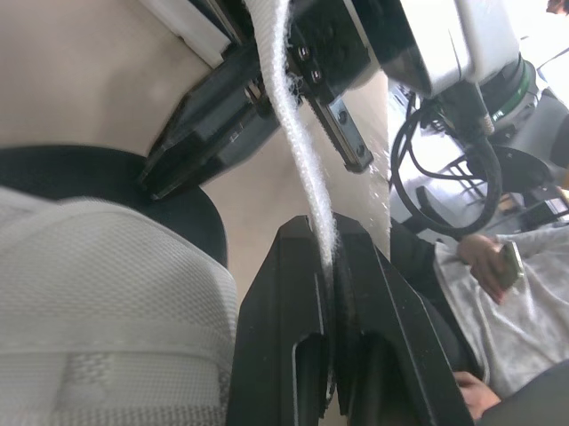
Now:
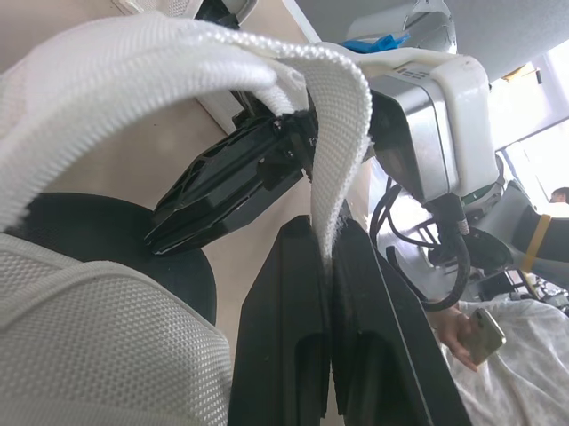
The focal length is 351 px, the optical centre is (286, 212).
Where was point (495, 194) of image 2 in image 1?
[528, 105]
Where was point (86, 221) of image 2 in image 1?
[75, 171]
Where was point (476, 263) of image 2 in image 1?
[508, 183]
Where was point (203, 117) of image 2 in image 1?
[195, 62]
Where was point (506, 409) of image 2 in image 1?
[553, 336]
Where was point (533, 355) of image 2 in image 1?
out of view
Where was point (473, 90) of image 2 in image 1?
out of view
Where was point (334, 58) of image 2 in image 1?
out of view
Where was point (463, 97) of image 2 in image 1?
out of view
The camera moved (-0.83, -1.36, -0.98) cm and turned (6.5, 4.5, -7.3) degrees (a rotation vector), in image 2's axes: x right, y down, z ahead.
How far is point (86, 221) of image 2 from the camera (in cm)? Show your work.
Same point in image 1: (75, 171)
Lens distortion: small
With the camera's turn undone = (75, 171) rotated by (-6.5, -4.5, 7.3) degrees = (43, 181)
Parallax in x = 43 - 86 = -43 px
Pixels from centre = 43 - 286 = -243 px
Depth = (focal length * move right - pixels from centre * move ahead) / parallax = (351 * (-0.83) - (-243) * (-0.98)) / (-43) = (-291.33 - 238.14) / (-43) = -529.47 / (-43) = 12.3 cm
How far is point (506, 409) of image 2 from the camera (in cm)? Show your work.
Same point in image 1: (553, 336)
Lens distortion: small
With the camera's turn undone = (553, 336) rotated by (-6.5, -4.5, 7.3) degrees = (504, 406)
Parallax in y = 406 - 409 = -3 px, too small to triangulate
Depth ≈ 77.9 cm
